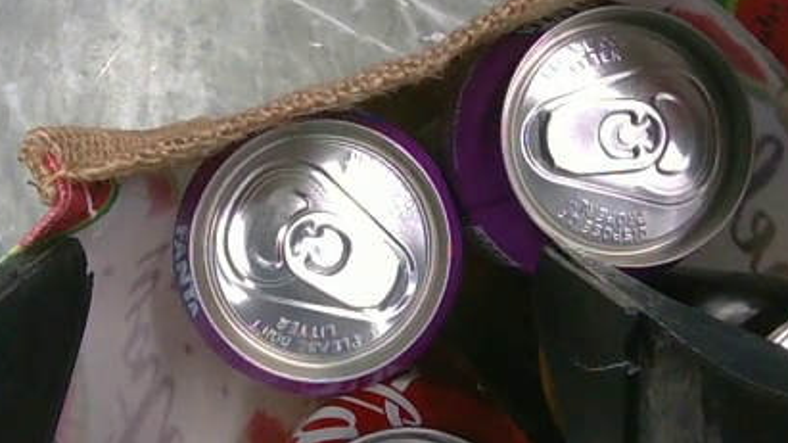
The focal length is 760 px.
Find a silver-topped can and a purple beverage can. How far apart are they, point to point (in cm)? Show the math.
Silver-topped can: at (317, 234), depth ≈ 15.6 cm
Purple beverage can: at (602, 135), depth ≈ 15.5 cm
Difference in the image plane ≈ 6.2 cm
Depth difference = 15.6 − 15.5 = 0.1 cm
Distance = √(difference in the image plane² + depth difference²) = √(6.2² + 0.1²) = 6.2 cm
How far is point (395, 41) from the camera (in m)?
0.276
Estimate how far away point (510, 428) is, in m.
0.167
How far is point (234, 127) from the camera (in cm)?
14.1
